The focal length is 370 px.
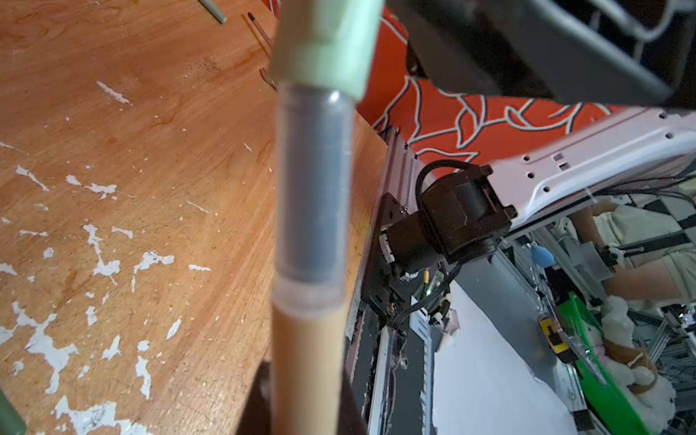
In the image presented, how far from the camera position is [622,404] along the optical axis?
1.182 metres

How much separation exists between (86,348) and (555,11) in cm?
25.3

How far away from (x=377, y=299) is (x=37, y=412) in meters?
0.315

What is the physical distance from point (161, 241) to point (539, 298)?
2.848ft

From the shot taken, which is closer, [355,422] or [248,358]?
[355,422]

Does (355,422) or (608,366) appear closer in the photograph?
(355,422)

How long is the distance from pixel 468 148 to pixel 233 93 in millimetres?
499

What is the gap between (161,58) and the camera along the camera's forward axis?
0.341m

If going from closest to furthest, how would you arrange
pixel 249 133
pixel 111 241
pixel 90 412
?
1. pixel 90 412
2. pixel 111 241
3. pixel 249 133

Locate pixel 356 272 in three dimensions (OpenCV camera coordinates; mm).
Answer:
(7, 55, 435)

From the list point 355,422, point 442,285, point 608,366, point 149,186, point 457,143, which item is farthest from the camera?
point 608,366

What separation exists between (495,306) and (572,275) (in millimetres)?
738

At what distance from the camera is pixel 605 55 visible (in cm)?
7.4

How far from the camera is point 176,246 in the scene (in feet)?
0.895

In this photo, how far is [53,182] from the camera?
220 millimetres

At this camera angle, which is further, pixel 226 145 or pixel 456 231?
pixel 456 231

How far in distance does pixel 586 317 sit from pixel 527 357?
76.9 centimetres

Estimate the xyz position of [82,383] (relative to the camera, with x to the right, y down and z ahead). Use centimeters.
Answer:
(-14.7, 8.5, 19.6)

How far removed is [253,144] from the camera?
1.292 feet

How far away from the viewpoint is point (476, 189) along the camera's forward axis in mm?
423

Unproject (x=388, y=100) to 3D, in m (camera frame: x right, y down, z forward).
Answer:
(0.076, -0.215, 0.721)

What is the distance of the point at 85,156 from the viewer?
24.2 cm

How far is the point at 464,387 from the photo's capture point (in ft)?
1.644
